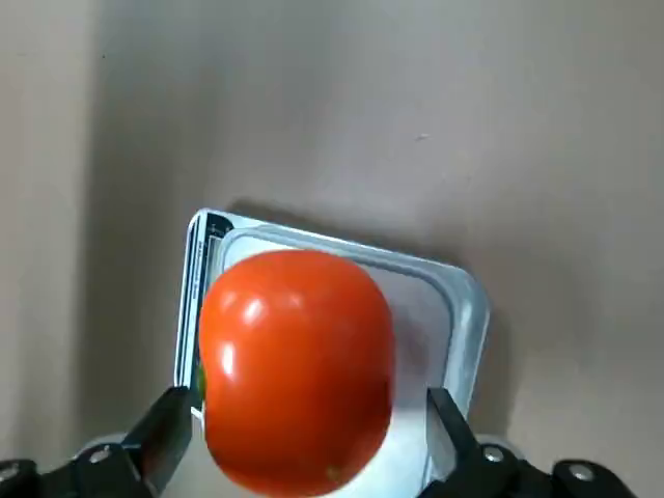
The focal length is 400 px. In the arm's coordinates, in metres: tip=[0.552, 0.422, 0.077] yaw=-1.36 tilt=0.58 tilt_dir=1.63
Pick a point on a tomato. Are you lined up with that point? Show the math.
Tomato: at (296, 334)
Going straight down, the gripper lands at: (311, 391)
Error right in the picture ~ 0.012 m (measured parallel to the ground, though from here the point appears left of the landing spot)
Error up in the picture ~ 0.029 m
Picture right, in the arm's axes = (cos(yaw), sin(yaw)) = (cos(-1.36), sin(-1.36)) = (0.209, -0.978)
Picture up, in the arm's axes = (-sin(yaw), cos(yaw)) = (0.978, 0.209)
Move = error right * picture right + error up * picture up = 0.012 * (0.209, -0.978) + 0.029 * (0.978, 0.209) = (0.031, -0.006) m
New position = tip + move = (0.552, 0.422) + (0.031, -0.006) = (0.583, 0.416) m
Length of the move = sqrt(0.031**2 + (-0.006)**2) = 0.032 m
Lined up (within 0.02 m)? 0.032 >= 0.02, so no
